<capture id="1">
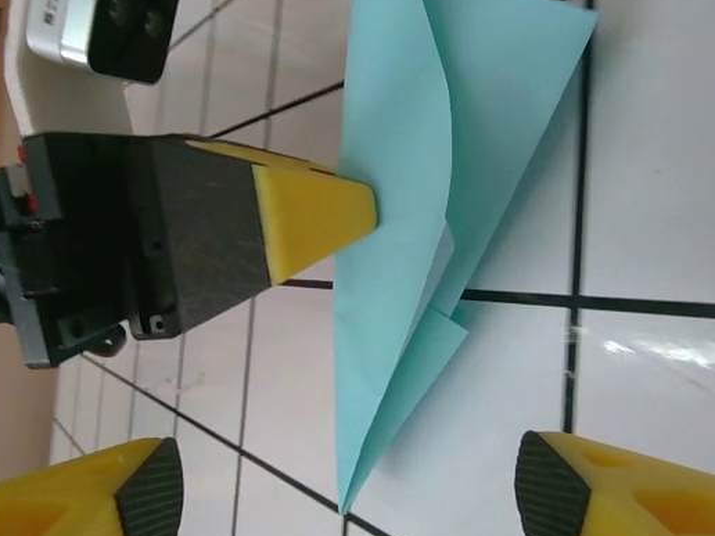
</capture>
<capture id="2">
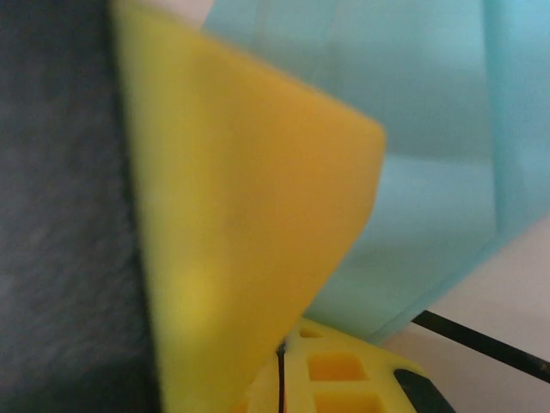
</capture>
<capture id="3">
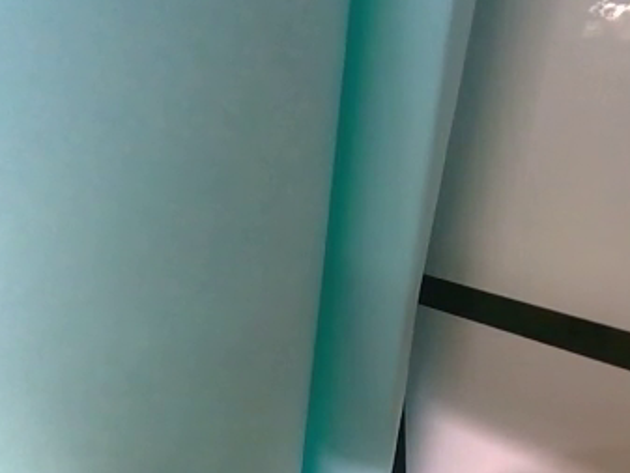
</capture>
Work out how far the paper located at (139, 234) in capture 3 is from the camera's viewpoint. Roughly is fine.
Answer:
0.08 meters, roughly.
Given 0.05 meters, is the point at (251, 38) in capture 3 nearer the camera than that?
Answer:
No.
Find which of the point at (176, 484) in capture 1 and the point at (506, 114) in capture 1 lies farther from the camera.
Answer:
The point at (506, 114) in capture 1 is deeper.
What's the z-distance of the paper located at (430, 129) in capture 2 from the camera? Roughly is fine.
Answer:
Roughly 0.07 meters from the viewpoint.
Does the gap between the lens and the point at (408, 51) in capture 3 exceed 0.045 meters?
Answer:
Yes.
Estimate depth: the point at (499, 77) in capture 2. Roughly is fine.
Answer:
The point at (499, 77) in capture 2 sits about 0.06 meters away.
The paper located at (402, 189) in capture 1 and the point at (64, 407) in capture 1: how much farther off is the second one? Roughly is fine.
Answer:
Approximately 0.50 meters.
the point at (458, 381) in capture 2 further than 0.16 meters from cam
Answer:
No.
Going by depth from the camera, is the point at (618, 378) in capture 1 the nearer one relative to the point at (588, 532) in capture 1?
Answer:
No.
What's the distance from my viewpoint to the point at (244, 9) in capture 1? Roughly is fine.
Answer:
0.37 meters from the camera.
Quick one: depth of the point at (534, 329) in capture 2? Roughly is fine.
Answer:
Approximately 0.06 meters.
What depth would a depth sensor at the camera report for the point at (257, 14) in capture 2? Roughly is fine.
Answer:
0.09 meters.
